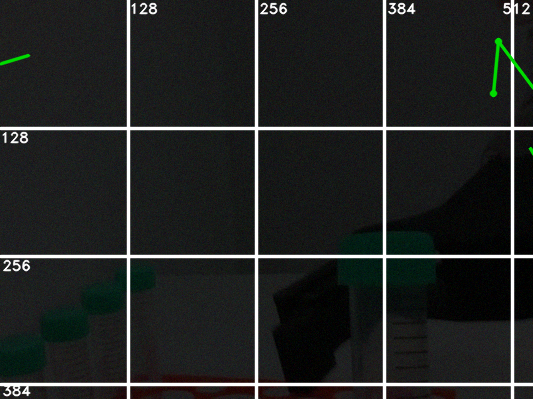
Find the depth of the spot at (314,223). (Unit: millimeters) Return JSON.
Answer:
{"estimate_mm": 1118}
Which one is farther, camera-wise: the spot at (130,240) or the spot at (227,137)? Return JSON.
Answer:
{"estimate": "spot at (227,137)"}
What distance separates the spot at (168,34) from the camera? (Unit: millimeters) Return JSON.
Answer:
{"estimate_mm": 940}
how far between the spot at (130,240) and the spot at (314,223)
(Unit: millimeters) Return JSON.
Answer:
{"estimate_mm": 334}
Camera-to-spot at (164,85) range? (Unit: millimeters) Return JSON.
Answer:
{"estimate_mm": 930}
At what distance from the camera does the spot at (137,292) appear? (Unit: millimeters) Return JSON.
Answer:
{"estimate_mm": 402}
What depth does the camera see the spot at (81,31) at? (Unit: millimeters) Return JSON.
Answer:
{"estimate_mm": 757}
